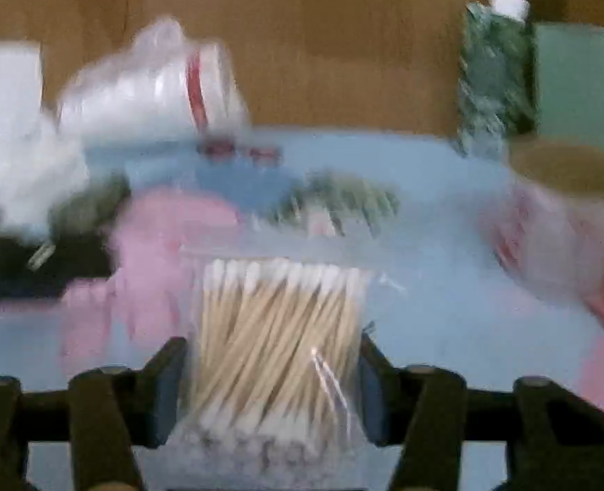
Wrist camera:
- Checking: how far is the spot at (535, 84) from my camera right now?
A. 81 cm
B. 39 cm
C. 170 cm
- B
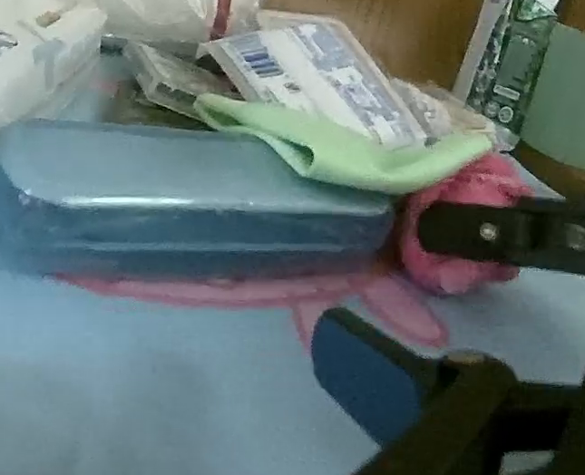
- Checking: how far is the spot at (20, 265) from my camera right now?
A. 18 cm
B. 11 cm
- A
